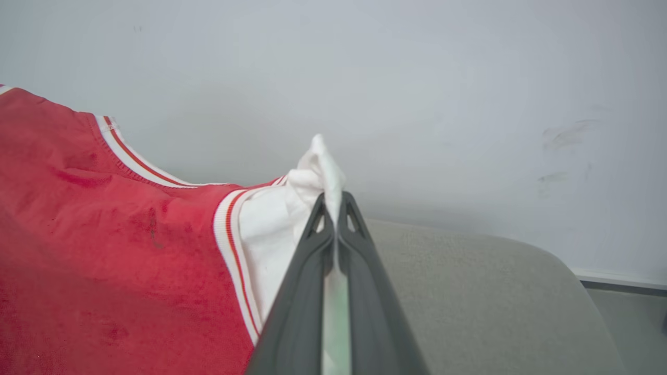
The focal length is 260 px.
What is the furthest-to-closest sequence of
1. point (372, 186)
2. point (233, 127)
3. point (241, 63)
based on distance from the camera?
point (372, 186) > point (233, 127) > point (241, 63)

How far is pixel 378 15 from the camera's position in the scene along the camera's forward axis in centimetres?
35.4

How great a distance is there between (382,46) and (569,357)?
0.462m

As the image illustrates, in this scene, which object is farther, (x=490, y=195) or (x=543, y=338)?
(x=490, y=195)

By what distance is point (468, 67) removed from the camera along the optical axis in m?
0.380

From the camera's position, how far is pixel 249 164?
23.07 inches

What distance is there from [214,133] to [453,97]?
0.468 m

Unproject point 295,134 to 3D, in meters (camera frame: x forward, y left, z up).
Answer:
(0.511, 0.073, 0.101)

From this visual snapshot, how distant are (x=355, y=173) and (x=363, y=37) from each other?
0.870 ft

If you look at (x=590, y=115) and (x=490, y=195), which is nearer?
(x=590, y=115)

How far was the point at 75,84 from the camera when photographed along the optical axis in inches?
20.15

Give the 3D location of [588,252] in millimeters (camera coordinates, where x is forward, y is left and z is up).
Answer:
(607, -644, -171)

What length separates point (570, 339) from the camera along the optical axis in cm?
28.2

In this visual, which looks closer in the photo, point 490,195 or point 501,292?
point 501,292

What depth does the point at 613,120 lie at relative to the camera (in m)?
0.390

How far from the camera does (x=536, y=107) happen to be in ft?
1.311

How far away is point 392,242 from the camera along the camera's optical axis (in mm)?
374

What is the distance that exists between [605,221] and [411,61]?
568 millimetres

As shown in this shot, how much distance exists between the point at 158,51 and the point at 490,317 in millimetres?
650

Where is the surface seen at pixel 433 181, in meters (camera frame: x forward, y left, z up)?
(0.537, -0.215, 0.007)

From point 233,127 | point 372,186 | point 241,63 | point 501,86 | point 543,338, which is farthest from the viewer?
point 372,186

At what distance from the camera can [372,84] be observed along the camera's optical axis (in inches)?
16.54

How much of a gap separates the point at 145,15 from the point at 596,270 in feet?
3.642
